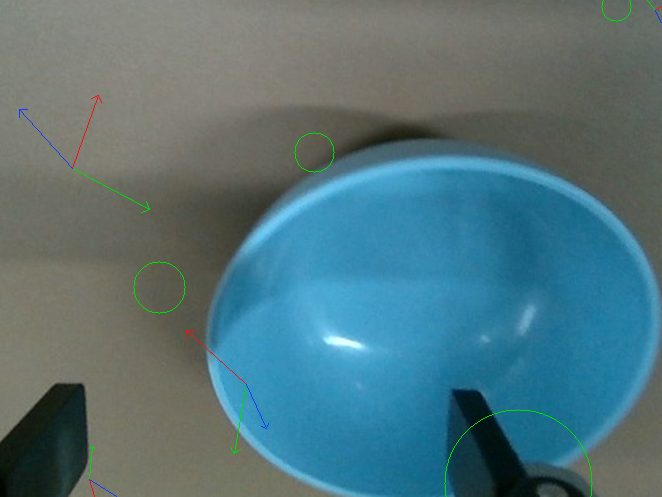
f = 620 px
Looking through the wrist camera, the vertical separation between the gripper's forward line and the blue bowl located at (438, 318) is 0.5 centimetres up.
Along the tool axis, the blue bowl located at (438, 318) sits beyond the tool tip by 7.6 centimetres.
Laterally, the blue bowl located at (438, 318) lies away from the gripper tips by 6.2 centimetres right.
